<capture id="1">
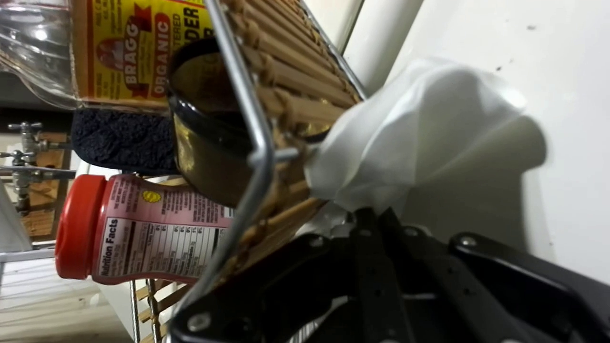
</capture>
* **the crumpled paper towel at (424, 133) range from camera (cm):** 12.9
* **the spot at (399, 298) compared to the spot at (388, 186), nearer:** spot at (399, 298)
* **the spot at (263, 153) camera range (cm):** 7.2
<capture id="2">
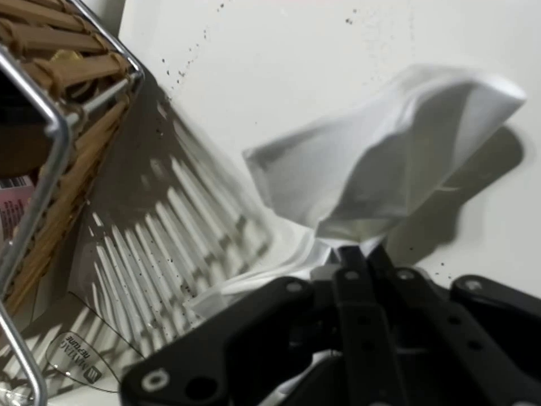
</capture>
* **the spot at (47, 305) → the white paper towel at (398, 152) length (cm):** 33.8
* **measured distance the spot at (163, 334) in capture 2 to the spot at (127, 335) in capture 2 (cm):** 4.0
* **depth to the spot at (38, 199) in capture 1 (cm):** 78.2
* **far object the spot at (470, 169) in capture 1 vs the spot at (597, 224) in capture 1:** spot at (470, 169) in capture 1
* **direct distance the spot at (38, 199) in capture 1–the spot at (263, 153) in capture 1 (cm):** 92.7
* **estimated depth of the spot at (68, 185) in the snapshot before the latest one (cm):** 84.7
